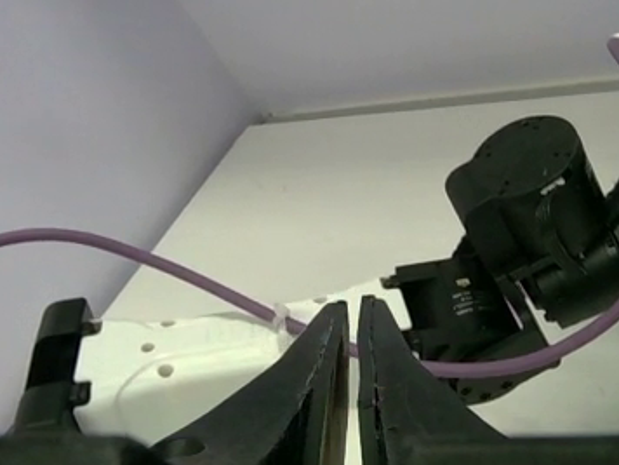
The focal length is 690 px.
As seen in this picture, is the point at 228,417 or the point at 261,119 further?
the point at 261,119

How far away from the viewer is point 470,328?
1.097ft

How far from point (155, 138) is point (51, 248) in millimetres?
212

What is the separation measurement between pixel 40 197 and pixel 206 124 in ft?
0.897

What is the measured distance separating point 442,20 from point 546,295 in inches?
21.87

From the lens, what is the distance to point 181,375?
35.3 cm

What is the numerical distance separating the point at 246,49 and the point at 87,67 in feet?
0.736

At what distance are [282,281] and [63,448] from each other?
73.4cm

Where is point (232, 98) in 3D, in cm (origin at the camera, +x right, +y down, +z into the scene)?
(-11.9, -21.1, 109.7)

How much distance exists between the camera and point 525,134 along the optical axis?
31.6 centimetres

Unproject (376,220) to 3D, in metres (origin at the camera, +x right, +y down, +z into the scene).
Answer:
(0.075, -0.013, 0.754)

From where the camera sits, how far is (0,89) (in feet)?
2.822

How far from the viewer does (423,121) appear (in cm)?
83.9

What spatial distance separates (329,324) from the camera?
126 millimetres

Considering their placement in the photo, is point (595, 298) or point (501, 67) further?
point (501, 67)

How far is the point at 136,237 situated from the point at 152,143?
0.444 feet

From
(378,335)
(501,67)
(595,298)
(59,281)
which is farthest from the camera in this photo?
(59,281)

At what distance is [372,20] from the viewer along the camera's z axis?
0.845 metres

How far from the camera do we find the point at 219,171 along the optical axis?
1038 millimetres

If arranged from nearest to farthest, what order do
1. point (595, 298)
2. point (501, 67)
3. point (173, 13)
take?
point (595, 298) → point (501, 67) → point (173, 13)

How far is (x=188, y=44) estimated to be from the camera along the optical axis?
1036 mm

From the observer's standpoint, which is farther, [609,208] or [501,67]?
[501,67]

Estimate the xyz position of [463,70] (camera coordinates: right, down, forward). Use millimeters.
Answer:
(190, -199, 831)
